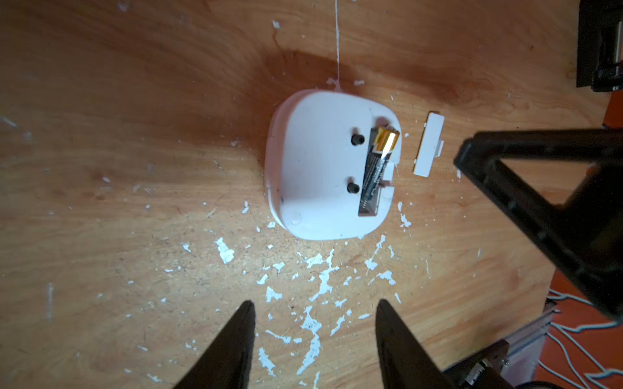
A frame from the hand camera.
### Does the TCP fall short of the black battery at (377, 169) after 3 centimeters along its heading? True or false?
True.

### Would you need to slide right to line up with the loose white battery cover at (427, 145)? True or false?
True.

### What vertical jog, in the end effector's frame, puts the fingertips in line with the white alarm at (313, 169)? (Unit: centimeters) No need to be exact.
4 centimeters up.

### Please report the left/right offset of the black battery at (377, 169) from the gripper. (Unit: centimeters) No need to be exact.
4 centimeters to the right.

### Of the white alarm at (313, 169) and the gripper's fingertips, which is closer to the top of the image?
The white alarm at (313, 169).

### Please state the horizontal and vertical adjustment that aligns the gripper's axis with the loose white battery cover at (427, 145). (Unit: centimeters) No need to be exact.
11 centimeters to the right, then 3 centimeters up.

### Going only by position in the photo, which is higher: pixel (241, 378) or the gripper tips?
The gripper tips.

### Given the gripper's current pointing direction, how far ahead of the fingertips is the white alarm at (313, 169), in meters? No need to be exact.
0.06 meters.

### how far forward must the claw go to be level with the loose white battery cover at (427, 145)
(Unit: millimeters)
148 millimeters.

